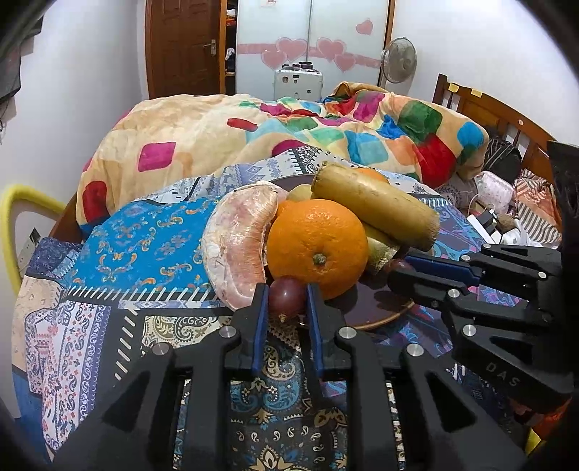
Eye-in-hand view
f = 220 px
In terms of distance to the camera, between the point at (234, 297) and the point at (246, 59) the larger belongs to the point at (246, 59).
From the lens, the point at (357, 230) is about 129 millimetres away.
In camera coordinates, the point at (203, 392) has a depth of 47 millimetres.
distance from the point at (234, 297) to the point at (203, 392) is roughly 79 millimetres
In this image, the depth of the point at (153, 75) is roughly 1621 millimetres.
